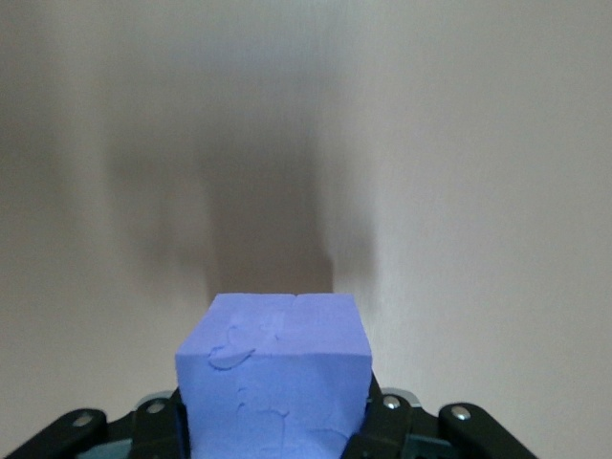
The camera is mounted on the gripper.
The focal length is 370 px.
Input: How much distance separates the camera from point x=549, y=382? [meters] Answer in a sentence.
Output: In camera coordinates, point x=549, y=382 has a depth of 0.215m.
Input: How far is point x=306, y=328 from me, looking through this camera? [meters] Answer in a sentence.
Output: Point x=306, y=328 appears at a camera distance of 0.131m.
Input: Please report the distance between the lens and point x=39, y=104. [meters] Answer in a sentence.
Output: The z-distance from the camera to point x=39, y=104 is 0.199m.
Input: Give me the range from the camera to point x=348, y=339. [meters] Answer in a sentence.
Output: The z-distance from the camera to point x=348, y=339 is 0.121m.
